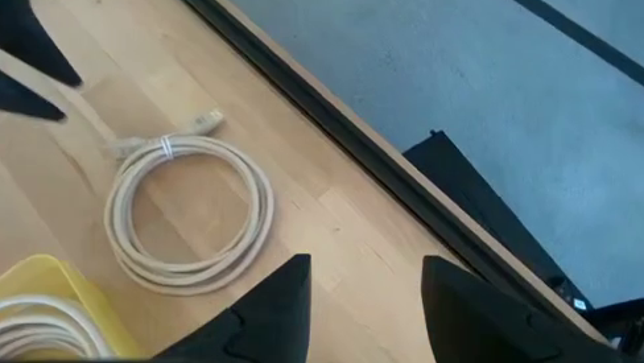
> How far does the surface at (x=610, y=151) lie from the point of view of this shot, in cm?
133.7
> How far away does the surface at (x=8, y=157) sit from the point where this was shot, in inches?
16.1
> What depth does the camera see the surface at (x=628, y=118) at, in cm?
138.5
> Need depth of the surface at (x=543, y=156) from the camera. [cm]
133.3
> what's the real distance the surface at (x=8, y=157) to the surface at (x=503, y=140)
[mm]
1295
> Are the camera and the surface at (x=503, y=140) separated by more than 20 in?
yes
